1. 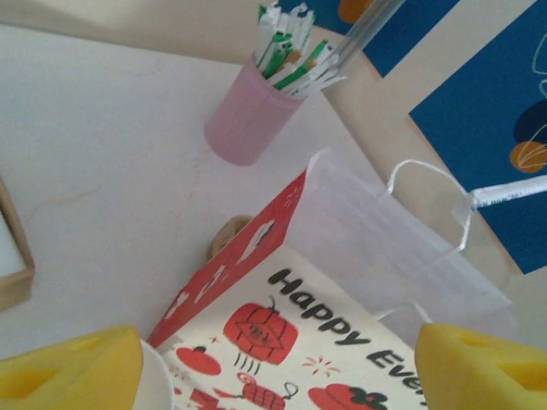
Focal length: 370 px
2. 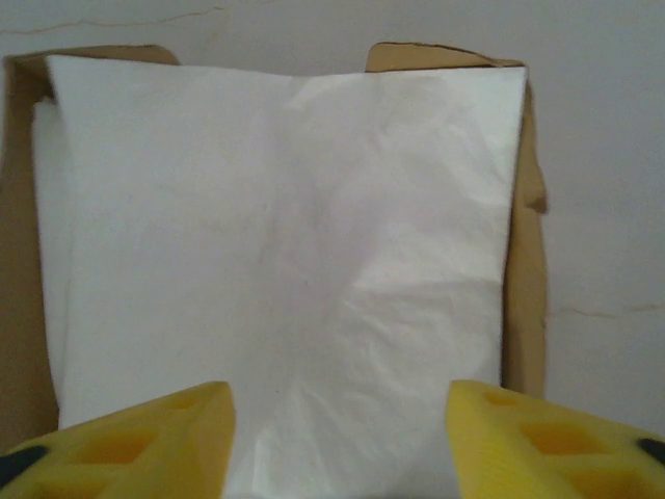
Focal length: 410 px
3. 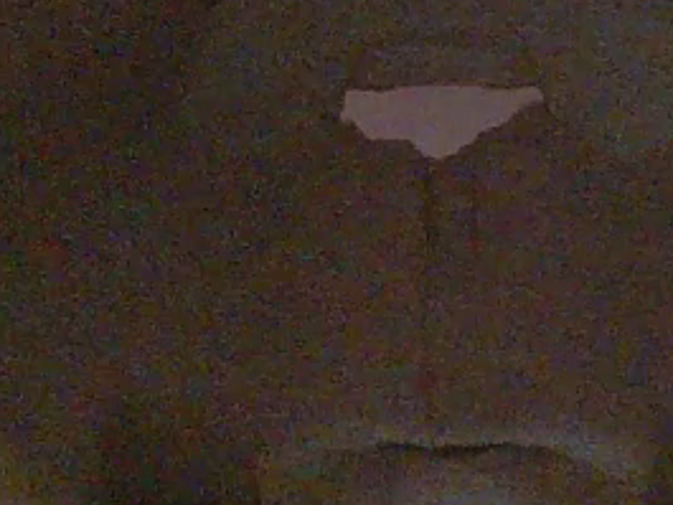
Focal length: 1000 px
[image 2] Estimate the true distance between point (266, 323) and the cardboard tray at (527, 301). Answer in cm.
11.5 cm
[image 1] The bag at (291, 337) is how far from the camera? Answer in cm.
22.2 cm
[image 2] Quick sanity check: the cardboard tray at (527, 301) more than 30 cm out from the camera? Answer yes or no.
No
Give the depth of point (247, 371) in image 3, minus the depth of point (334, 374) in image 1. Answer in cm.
-14.2 cm
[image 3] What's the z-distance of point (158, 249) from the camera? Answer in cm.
9.7 cm
